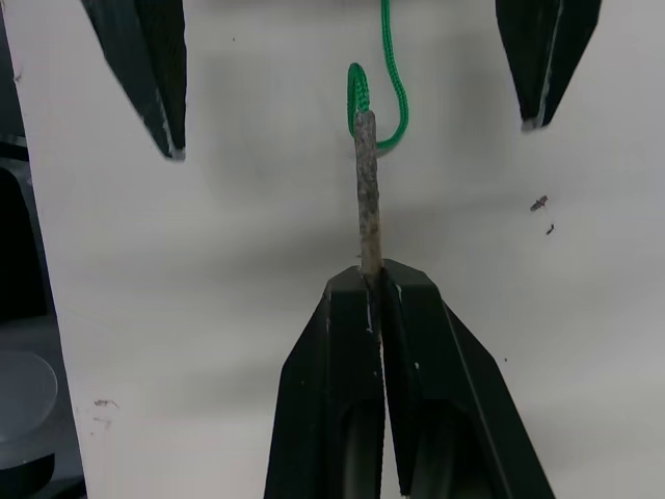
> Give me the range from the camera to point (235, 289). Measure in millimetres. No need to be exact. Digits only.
133
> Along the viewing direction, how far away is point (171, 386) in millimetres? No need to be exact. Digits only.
130
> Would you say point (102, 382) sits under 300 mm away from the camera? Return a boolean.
true
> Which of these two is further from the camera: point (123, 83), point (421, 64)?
point (421, 64)
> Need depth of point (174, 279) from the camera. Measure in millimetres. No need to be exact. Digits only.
133
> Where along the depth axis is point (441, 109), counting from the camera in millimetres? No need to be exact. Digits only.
137
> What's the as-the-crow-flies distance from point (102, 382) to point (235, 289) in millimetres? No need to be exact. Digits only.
52
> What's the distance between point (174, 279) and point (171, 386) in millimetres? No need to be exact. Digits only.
34
